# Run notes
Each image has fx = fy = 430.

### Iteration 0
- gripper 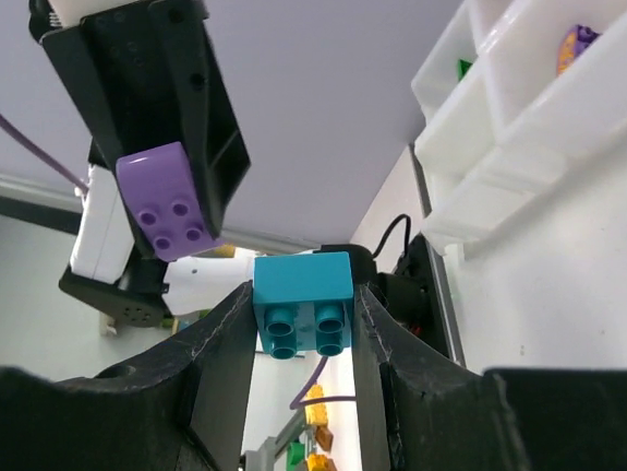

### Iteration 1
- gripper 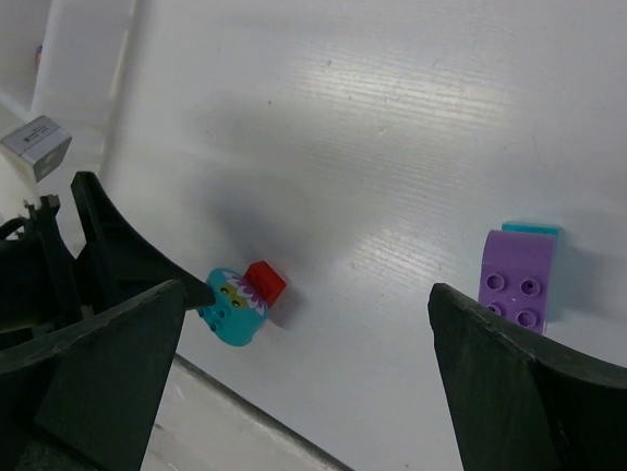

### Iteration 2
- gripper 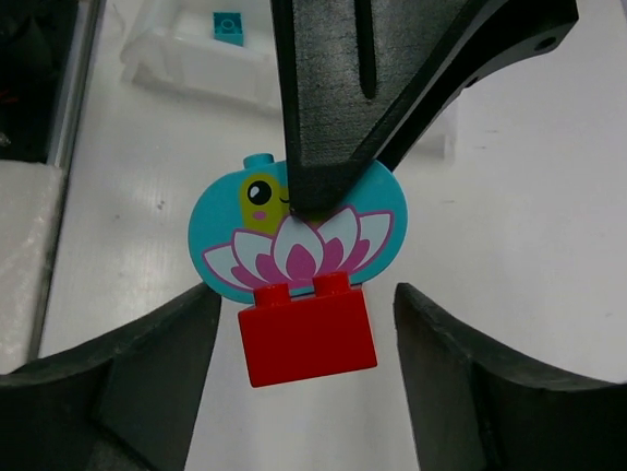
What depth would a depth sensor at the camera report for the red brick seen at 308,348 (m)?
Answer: 0.105 metres
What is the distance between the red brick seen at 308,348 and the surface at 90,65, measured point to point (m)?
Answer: 0.463 metres
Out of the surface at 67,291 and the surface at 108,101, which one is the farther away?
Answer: the surface at 108,101
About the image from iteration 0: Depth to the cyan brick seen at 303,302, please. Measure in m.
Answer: 0.133 metres
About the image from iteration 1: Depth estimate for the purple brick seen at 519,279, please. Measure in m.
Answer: 0.208 metres
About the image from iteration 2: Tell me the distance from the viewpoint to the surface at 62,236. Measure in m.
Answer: 0.388 metres
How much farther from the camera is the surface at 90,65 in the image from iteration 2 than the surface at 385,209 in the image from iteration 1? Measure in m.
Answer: 0.126 metres
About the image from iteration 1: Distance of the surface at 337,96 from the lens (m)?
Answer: 0.334 metres
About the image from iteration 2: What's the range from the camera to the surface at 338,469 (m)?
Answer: 0.359 metres
